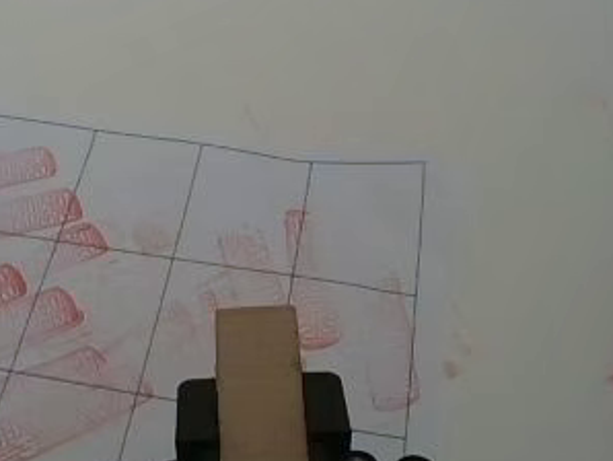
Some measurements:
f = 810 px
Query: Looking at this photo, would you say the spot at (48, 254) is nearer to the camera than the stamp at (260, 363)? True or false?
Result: false
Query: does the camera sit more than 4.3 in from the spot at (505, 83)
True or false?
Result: true
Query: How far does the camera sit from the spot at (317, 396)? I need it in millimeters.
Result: about 161 mm
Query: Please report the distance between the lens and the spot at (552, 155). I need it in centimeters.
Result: about 24.1 cm
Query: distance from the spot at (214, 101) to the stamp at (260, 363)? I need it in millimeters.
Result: about 103 mm
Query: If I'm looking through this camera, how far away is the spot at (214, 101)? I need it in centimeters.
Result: about 24.1 cm
